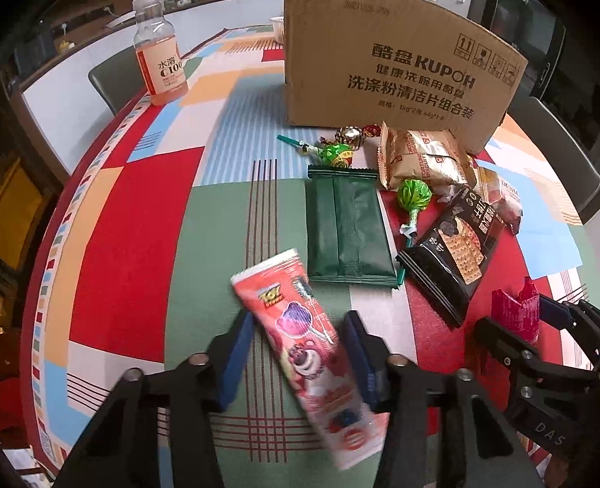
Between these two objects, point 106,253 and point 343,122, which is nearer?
point 106,253

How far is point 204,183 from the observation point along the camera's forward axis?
17.4cm

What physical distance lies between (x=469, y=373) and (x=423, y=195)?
11.9 centimetres

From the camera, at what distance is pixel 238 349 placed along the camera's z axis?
8.8 centimetres

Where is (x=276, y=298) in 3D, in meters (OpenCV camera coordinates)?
(-0.013, 0.029, 0.122)

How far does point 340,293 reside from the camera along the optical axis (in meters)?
0.132

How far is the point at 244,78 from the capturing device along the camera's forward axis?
29.1cm

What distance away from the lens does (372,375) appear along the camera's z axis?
7.2 centimetres

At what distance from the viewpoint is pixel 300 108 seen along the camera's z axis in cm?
18.8

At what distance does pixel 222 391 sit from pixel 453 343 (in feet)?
0.443

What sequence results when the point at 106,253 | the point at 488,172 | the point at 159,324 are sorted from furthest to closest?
the point at 488,172 → the point at 106,253 → the point at 159,324

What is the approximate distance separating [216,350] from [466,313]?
0.153 m

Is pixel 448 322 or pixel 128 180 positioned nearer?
pixel 448 322

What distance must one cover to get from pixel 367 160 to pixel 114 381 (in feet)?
0.847

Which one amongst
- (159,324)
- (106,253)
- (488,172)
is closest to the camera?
(159,324)

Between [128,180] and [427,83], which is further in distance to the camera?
[128,180]

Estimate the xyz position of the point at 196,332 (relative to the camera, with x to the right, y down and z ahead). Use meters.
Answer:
(-0.059, 0.050, 0.118)

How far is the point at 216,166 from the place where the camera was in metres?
0.184

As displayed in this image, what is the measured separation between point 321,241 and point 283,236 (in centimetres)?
2.6

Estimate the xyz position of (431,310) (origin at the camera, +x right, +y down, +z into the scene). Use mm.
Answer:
(84, 41, 127)

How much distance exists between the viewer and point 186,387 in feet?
0.192

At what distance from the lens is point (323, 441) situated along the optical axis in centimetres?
8.9

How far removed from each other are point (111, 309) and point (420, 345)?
0.204 m
